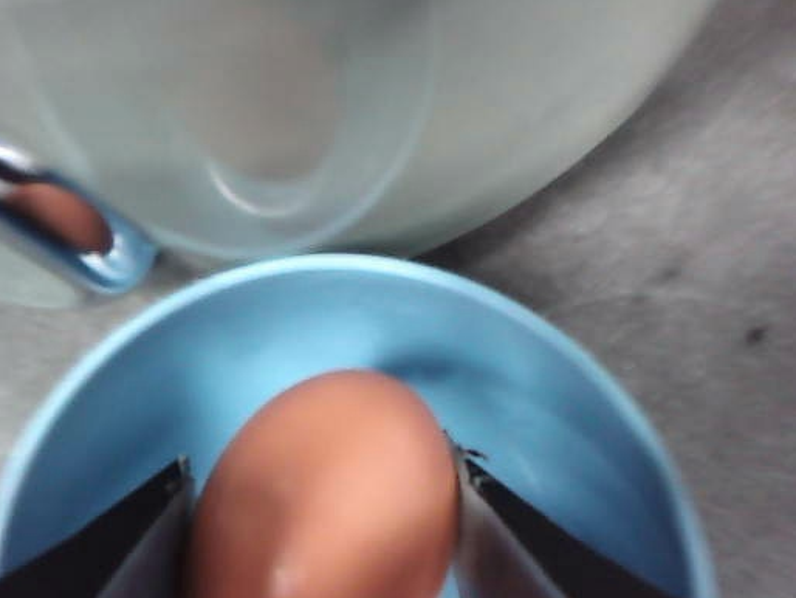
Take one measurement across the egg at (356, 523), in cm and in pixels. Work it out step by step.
Real size ~ 4.6 cm
Edges: (185, 578), (457, 491)
Size in pixels = sqrt((457 - 185)**2 + (578 - 491)**2) = 286 px
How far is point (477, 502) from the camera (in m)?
0.113
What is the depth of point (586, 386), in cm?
11.8
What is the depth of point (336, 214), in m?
0.128
